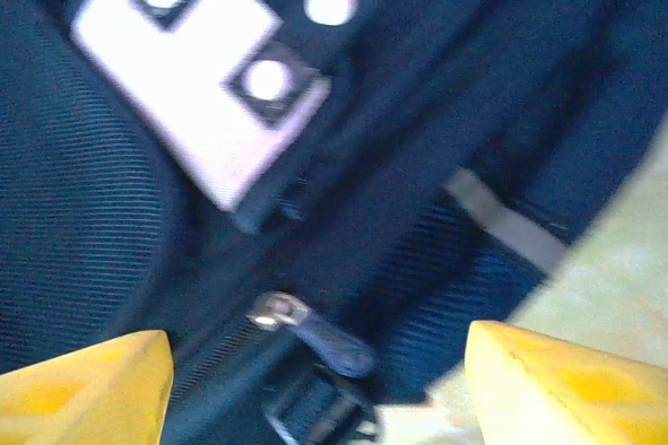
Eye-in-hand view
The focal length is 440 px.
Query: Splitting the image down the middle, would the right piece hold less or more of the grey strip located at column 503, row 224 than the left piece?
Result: more
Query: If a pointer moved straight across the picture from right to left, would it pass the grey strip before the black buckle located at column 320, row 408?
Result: yes
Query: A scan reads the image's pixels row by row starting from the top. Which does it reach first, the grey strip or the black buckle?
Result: the grey strip
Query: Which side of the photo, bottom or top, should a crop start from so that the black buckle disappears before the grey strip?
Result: bottom
